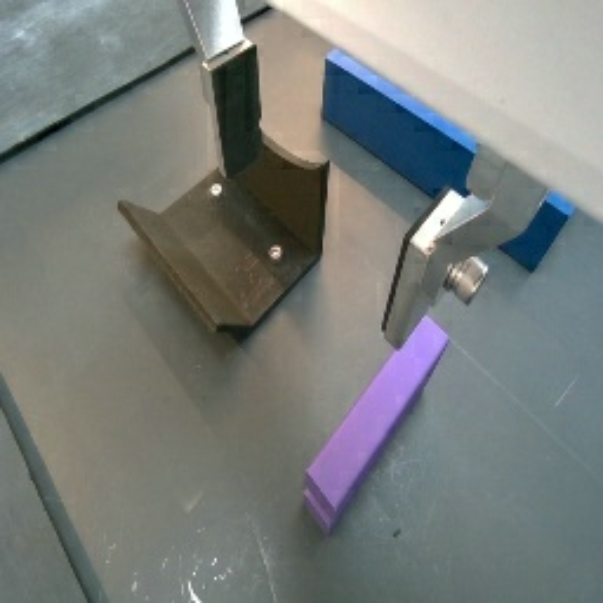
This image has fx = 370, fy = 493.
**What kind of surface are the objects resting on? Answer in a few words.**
A flat, grey surface

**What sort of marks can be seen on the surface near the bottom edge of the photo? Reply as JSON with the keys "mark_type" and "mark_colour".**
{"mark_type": "scratches or scuffs", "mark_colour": "white"}

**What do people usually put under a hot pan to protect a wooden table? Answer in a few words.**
A trivet or heatproof mat

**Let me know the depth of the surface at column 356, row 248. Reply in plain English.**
The surface at column 356, row 248 sits about 30.8cm away.

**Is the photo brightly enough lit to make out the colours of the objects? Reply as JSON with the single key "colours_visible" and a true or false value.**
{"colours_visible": true}

